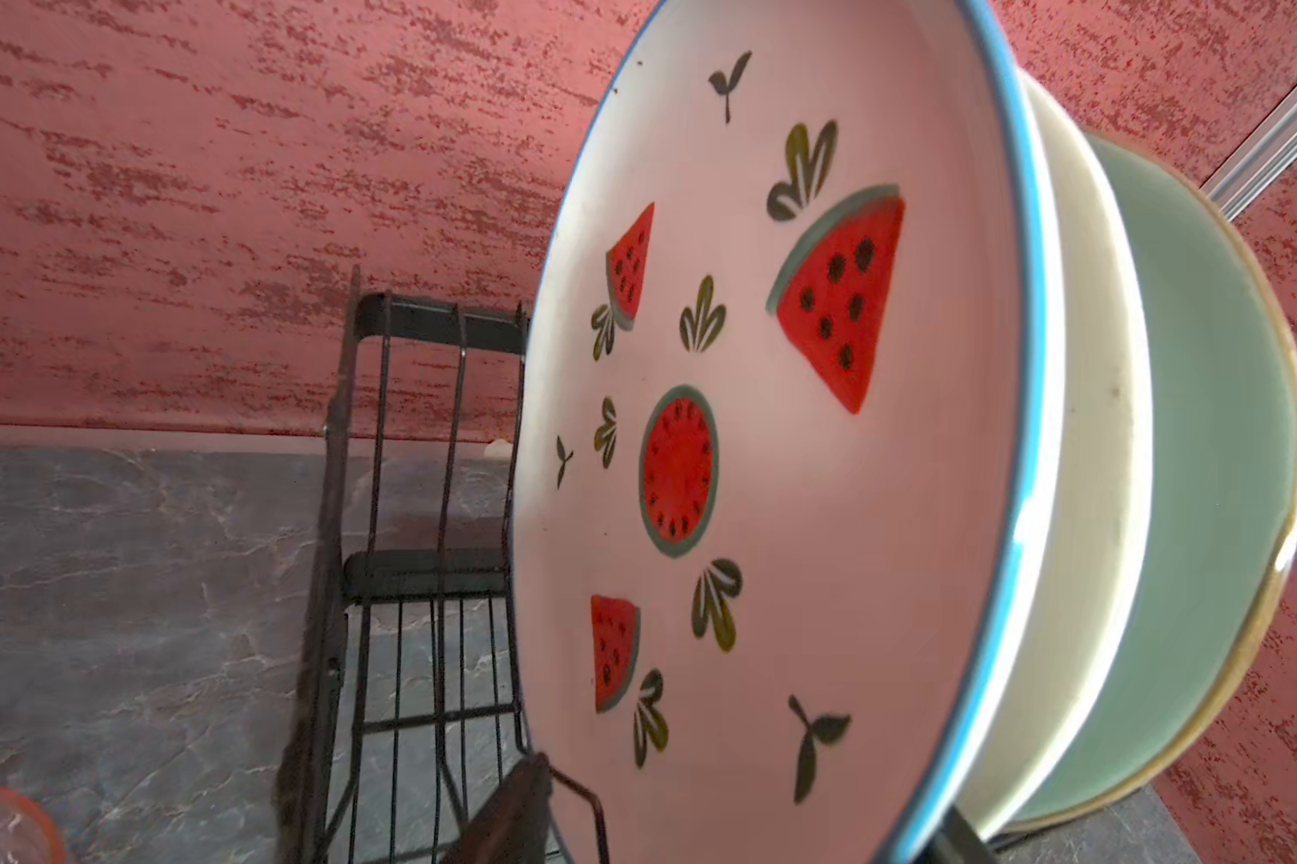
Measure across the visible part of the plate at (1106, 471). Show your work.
Physical size ≈ 9.0 cm
Opposite edges: (1041, 783), (1098, 163)
Size in the image = sqrt((1098 - 1041)^2 + (783 - 163)^2) = 623 px
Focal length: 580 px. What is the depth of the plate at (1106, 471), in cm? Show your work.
Distance from the camera = focal length * physical size / size in the image = 580 * 9.0 / 623 = 8.4 cm
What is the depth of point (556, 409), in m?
0.210
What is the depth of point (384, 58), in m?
0.293
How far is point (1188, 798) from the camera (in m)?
0.609
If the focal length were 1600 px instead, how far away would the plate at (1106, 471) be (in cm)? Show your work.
Distance from the camera = focal length * physical size / size in the image = 1600 * 9.0 / 623 = 23.1 cm
